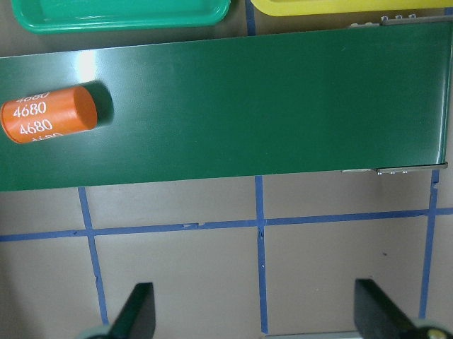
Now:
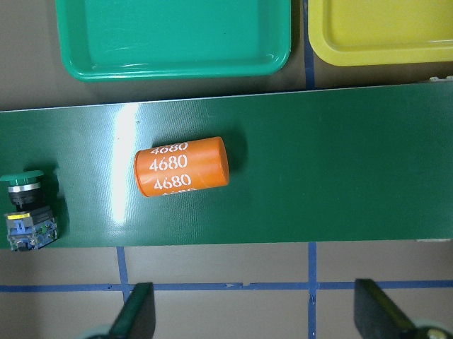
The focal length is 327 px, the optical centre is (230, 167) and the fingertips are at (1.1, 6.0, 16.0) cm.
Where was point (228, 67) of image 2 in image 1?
[174, 18]
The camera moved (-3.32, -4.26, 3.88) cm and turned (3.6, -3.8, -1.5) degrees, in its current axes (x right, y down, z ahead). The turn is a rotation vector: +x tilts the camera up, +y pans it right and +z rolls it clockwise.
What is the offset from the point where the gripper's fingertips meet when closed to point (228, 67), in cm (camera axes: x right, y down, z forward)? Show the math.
Same point in image 1: (174, 18)
Lens distortion: small
With the camera's turn undone = (174, 18) rotated by (-3.6, 3.8, 1.5) degrees = (201, 42)
Parallax in x = 201 - 228 = -27 px
Pixels from centre = 201 - 230 = -29 px
Depth = (focal length · move right - pixels from centre · move ahead) / parallax = (327 · (-3.32) - (-29) · 3.88) / (-27) = (-1085.64 - (-112.52)) / (-27) = -973.12 / (-27) = 36.0 cm
Right of the camera = (x - centre x) · depth / focal length = (228 - 230) · 36.0 / 327 = -0.2 cm
Down from the camera = (y - centre y) · depth / focal length = (67 - 167) · 36.0 / 327 = -11.0 cm
From the fingertips = (right, down, depth) - fingertips = (-0.2, -11.0, 36.0) - (1.1, 6.0, 16.0) = (-1.3, -17.0, 20.0) cm
Would closing now pinch that exact spot? no
